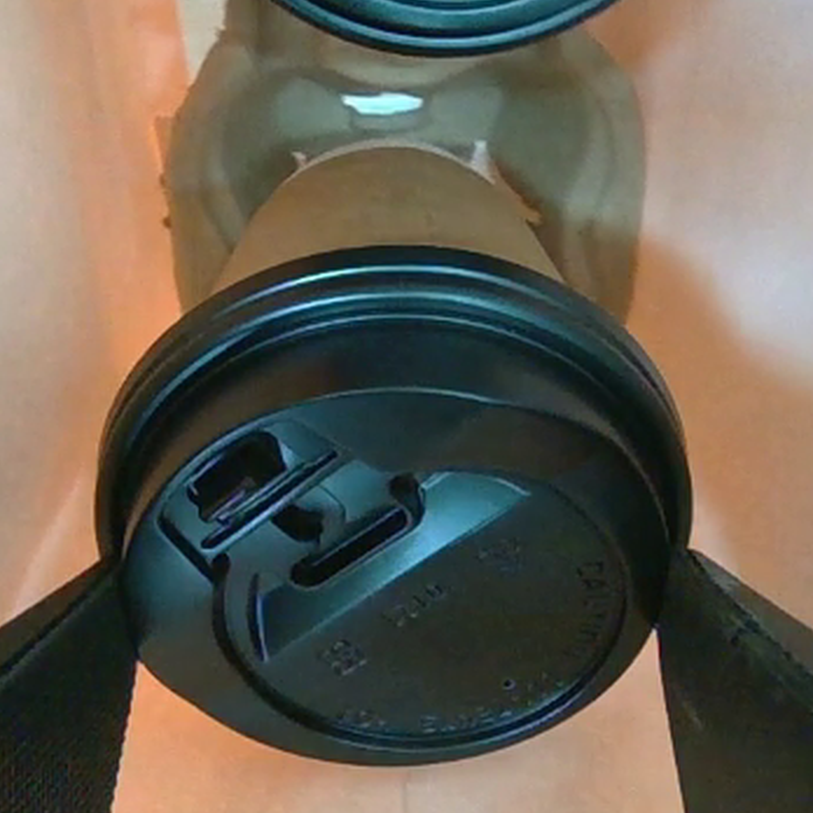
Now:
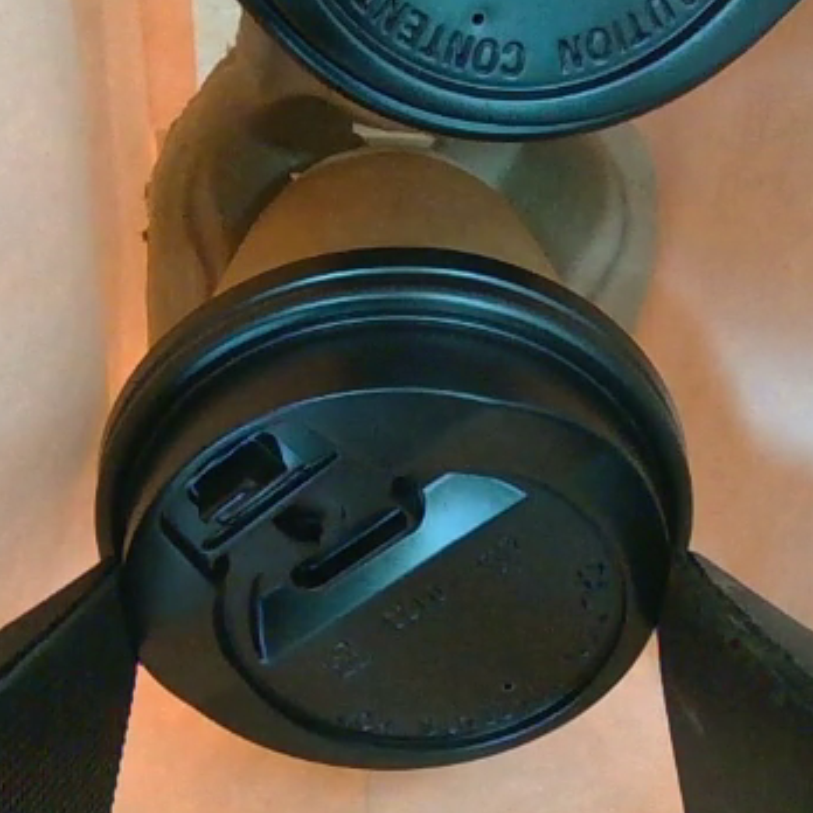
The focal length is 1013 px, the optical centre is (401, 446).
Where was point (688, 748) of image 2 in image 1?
on the gripper
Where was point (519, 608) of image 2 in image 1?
moved
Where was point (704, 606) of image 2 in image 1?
on the gripper
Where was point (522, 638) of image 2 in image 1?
moved
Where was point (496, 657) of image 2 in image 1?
moved
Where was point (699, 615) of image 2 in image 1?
on the gripper
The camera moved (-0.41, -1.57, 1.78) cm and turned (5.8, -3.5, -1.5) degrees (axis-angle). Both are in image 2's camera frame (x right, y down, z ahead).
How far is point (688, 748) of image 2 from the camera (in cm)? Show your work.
Same point in image 1: it moves with the camera, so can't triangulate
Depth by eye ≈ 13.1 cm
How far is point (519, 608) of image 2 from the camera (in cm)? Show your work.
Same point in image 1: it moved, so can't triangulate
Depth by eye ≈ 14.0 cm
